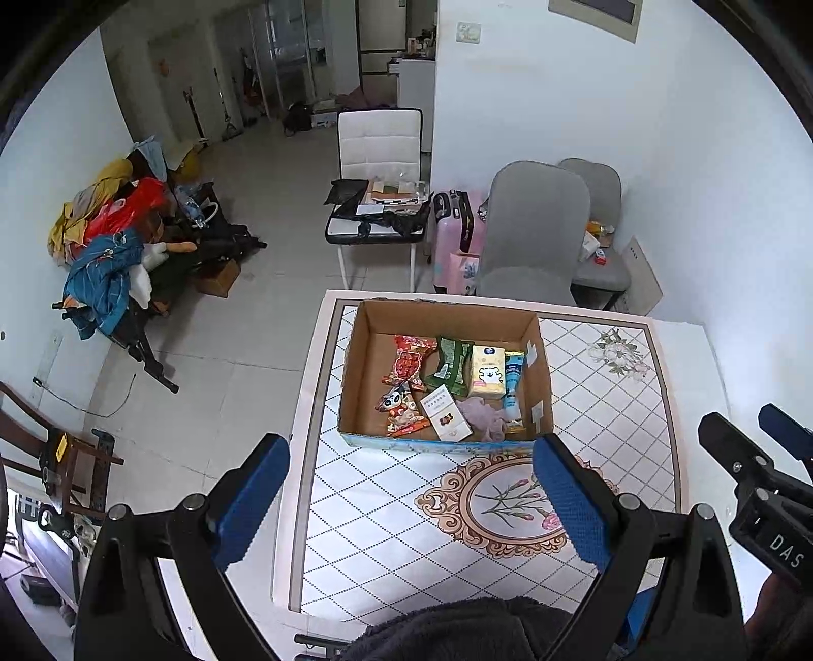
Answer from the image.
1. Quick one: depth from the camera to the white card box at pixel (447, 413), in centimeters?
52.9 centimeters
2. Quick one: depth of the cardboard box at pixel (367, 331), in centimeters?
61.2 centimeters
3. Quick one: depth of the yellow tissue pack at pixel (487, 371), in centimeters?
54.5 centimeters
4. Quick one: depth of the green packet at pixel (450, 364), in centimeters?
55.4 centimeters
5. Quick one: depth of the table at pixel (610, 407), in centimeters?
56.1 centimeters
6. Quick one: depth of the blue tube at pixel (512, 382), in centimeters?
55.7 centimeters
